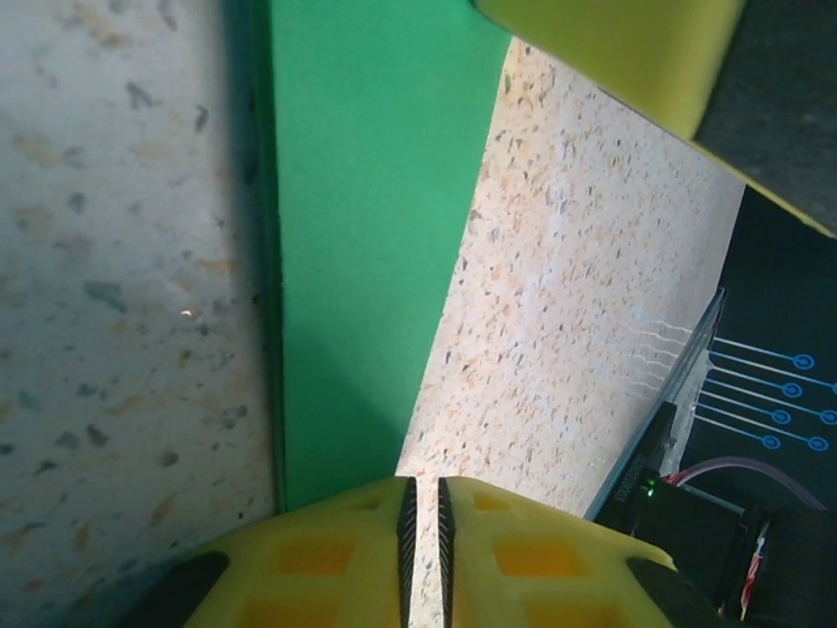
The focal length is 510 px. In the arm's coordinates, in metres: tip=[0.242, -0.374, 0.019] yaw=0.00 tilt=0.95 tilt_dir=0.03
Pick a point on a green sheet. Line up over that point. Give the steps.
Green sheet: at (385, 84)
Where the gripper would land: (389, 480)
Offset right in the picture ≈ -0.005 m
Offset up in the picture ≈ 0.069 m
Picture right, in the arm's axes = (cos(yaw), sin(yaw)) = (cos(0.00), sin(0.00)) = (1.000, 0.000)
Picture up, in the arm's axes = (-sin(yaw), cos(yaw)) = (0.000, 1.000)
Move = offset right × picture right + offset up × picture up = -0.005 × (1.000, 0.000) + 0.069 × (0.000, 1.000) = (-0.005, 0.069) m
Goal = tip + move = (0.242, -0.374) + (-0.005, 0.069) = (0.237, -0.305) m
Length of the move = √((-0.005)² + 0.069²) = 0.069 m
Lined up before the move (within 0.02 m)? 0.069 ≥ 0.02, so no
